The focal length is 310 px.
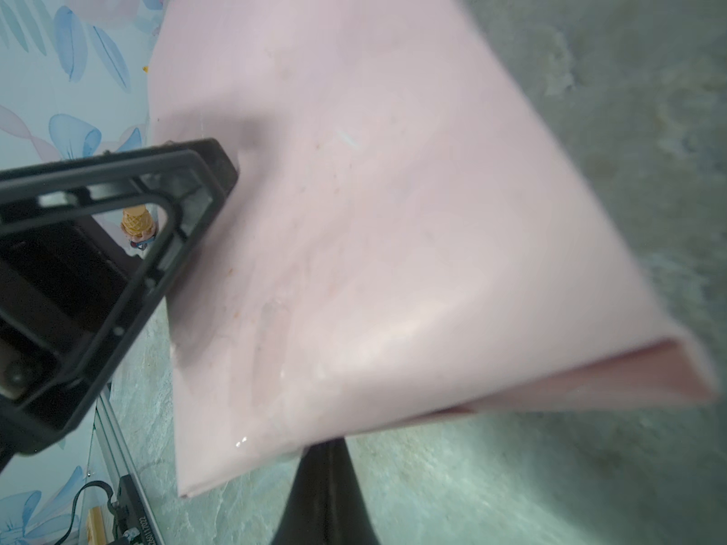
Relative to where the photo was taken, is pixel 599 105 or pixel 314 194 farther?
pixel 599 105

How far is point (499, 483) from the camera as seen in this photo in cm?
11.6

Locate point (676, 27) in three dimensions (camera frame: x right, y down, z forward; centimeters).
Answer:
(8.8, -6.6, 10.0)

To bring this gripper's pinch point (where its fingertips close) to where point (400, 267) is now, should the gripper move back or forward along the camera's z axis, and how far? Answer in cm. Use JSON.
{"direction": "back", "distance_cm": 4.2}

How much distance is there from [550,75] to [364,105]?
0.092 meters

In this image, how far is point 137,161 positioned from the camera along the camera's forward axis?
0.218 ft

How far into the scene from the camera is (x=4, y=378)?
0.066m

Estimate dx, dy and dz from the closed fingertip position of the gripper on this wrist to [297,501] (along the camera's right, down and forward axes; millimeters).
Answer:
(-1, -3, -28)

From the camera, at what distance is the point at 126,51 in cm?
43.9

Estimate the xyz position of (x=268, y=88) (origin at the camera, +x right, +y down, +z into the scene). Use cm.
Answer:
(-2.7, -4.8, 8.2)

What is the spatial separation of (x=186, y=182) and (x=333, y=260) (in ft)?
0.140

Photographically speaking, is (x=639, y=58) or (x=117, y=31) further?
(x=117, y=31)

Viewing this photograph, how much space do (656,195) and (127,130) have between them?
0.621 meters

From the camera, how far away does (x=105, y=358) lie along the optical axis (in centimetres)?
7.6

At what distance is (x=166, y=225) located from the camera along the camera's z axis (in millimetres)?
73

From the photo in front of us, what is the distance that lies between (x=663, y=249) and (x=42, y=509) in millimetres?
821

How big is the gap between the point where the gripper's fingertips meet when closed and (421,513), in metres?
0.069

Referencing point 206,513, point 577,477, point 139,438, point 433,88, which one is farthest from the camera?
point 139,438

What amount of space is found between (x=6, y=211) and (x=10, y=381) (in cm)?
4.1

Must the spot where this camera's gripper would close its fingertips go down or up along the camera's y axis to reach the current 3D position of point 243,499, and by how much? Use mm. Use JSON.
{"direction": "down", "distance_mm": 100}

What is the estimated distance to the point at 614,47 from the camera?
108mm

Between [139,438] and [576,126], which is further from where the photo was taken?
[139,438]

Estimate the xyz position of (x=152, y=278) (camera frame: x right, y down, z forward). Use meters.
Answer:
(-0.058, 0.001, 0.077)

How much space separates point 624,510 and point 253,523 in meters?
0.202

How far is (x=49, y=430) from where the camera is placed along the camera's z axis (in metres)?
0.073

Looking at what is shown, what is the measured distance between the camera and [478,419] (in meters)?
0.122

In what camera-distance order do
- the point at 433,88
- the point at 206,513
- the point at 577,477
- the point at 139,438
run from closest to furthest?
the point at 433,88 < the point at 577,477 < the point at 206,513 < the point at 139,438
